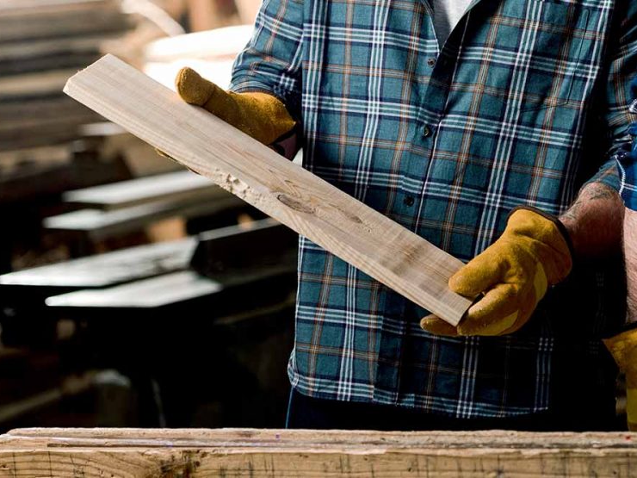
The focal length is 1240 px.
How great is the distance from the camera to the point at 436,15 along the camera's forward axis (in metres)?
2.02

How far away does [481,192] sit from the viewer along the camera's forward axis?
6.47ft

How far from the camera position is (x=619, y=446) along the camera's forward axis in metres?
1.36

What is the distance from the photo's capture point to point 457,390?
6.58 ft

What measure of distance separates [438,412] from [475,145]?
1.44 feet

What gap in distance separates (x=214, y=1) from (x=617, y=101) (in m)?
6.21

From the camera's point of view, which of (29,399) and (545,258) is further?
(29,399)

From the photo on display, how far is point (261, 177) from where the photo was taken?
1.84m

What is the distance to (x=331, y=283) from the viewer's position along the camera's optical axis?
6.79ft

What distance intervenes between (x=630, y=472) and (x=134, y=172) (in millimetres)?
6510

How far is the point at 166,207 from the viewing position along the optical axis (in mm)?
4928

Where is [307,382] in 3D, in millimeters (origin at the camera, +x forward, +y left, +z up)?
(2087, 17, -240)

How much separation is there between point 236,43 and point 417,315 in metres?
5.08

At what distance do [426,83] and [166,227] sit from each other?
20.4 ft

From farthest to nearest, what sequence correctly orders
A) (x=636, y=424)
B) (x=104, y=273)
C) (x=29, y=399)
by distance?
(x=29, y=399) → (x=104, y=273) → (x=636, y=424)

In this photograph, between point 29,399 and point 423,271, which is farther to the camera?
point 29,399

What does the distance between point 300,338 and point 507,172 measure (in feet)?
1.47

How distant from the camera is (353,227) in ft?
6.02

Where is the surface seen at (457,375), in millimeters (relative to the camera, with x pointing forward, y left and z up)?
(2007, -225, -222)

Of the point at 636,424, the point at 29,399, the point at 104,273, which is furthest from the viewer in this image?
the point at 29,399

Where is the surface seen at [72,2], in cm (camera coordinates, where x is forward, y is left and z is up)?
(833, 159, 155)

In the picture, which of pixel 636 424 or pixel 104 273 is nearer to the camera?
pixel 636 424

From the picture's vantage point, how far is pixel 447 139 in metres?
1.98
